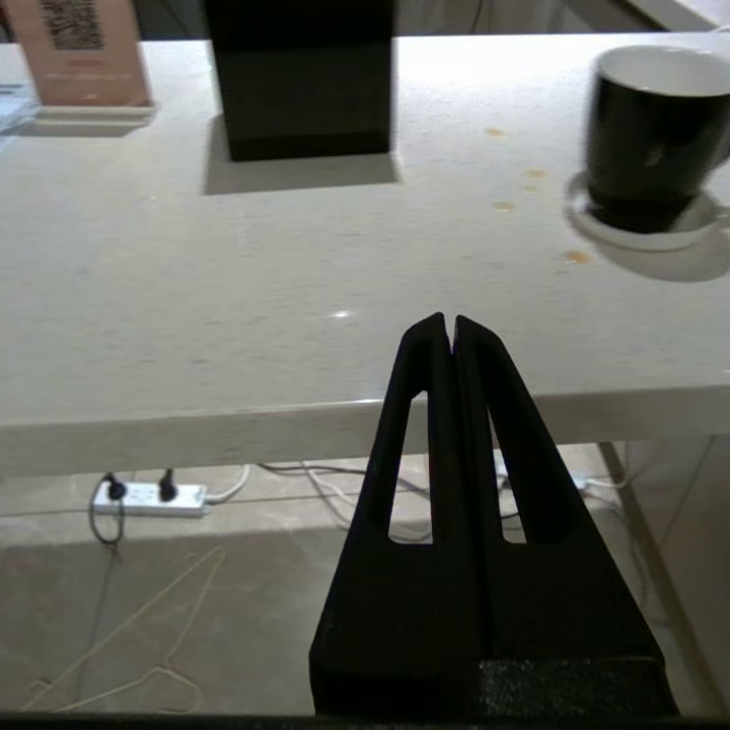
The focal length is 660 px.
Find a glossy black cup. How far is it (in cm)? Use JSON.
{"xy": [673, 107], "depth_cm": 37.4}
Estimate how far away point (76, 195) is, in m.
0.49
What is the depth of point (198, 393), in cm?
33.6
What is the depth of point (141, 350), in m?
0.36
